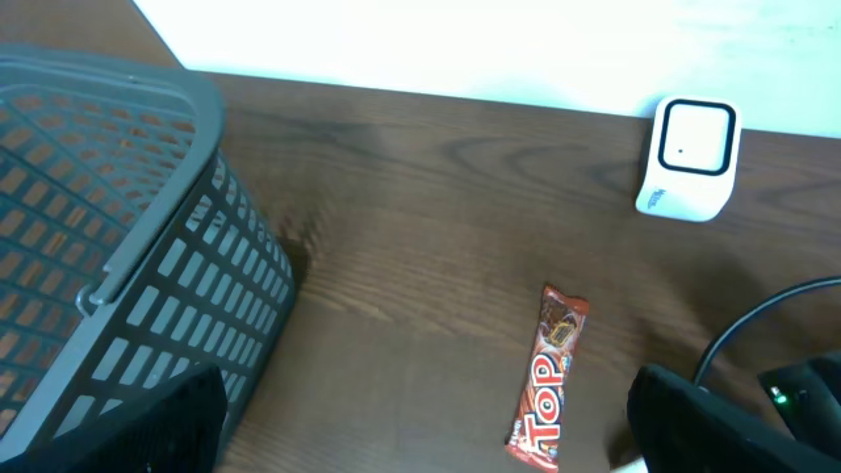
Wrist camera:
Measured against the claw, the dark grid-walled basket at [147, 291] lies left.
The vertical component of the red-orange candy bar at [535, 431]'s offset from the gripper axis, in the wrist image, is 28 cm down.
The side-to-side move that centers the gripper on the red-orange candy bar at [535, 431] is 11 cm right.
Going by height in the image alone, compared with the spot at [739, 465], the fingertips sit higher.
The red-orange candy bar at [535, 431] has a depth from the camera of 41 cm.
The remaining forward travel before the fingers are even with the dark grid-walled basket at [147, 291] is 16 cm.
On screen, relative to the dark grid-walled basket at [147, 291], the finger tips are lower.
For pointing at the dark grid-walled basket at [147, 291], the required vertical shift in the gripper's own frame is down.
